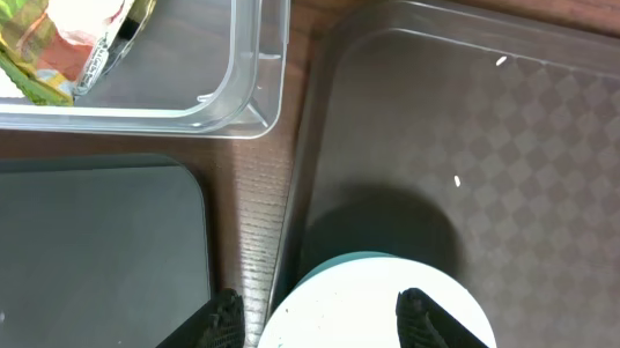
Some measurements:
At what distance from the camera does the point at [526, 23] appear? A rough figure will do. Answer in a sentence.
The depth of the point at [526, 23] is 21 cm.
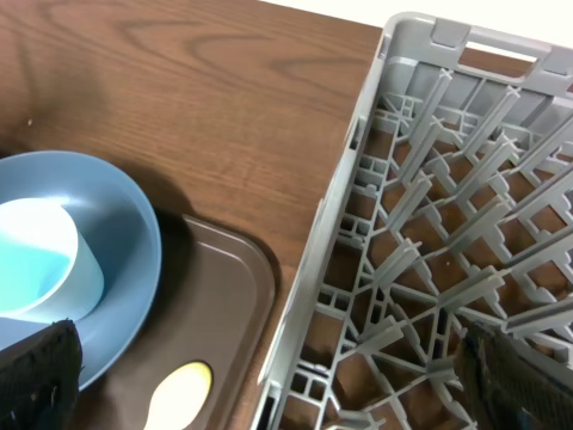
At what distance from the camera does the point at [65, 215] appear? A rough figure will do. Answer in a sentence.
The depth of the point at [65, 215] is 24 cm.
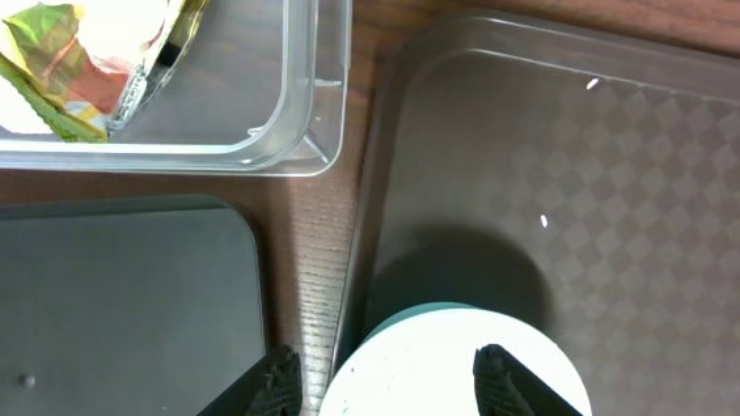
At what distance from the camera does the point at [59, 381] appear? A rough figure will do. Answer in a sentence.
The depth of the point at [59, 381] is 22 cm.
